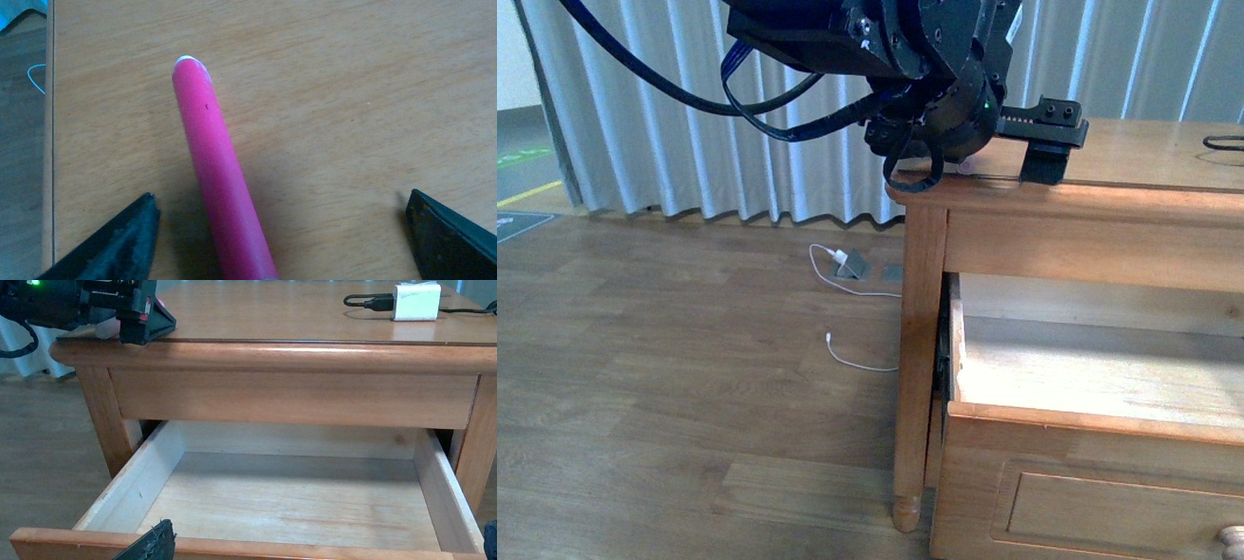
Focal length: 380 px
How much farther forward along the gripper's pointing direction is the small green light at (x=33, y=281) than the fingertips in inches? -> Close to 8.9 inches.
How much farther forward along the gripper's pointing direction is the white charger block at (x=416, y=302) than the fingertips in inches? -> Close to 14.1 inches.
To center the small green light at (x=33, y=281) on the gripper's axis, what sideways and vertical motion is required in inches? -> Just 8.0 inches to the left and 1.4 inches up.
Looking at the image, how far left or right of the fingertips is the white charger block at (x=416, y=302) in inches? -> My estimate is 5.0 inches to the right.
